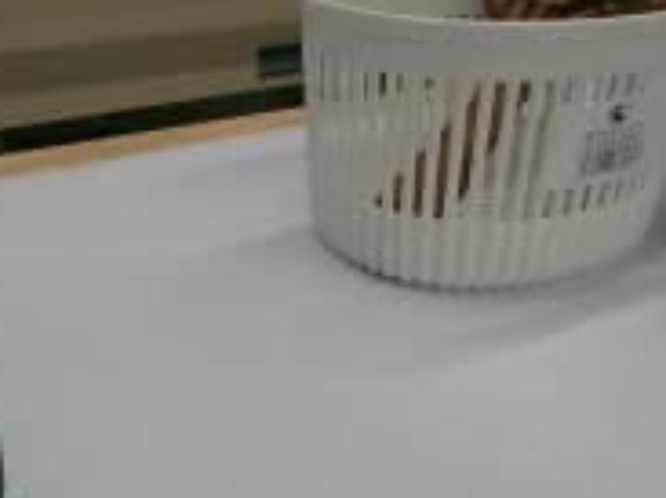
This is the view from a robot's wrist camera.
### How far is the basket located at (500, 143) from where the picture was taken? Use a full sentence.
The range from the camera to the basket located at (500, 143) is 27.5 centimeters.

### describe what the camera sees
A white slotted plastic basket with a barcode label and something brown inside sits on a white tabletop, with a beige surface blurred in the background.

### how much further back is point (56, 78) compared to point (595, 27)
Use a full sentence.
The offset in depth of point (56, 78) relative to point (595, 27) is 114.6 centimeters.

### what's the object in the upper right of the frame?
a white slotted plastic basket

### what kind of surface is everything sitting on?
a white tabletop with a light wood-colored edge

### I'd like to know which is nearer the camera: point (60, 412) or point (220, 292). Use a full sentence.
Between point (60, 412) and point (220, 292), the one more in the foreground is point (60, 412).

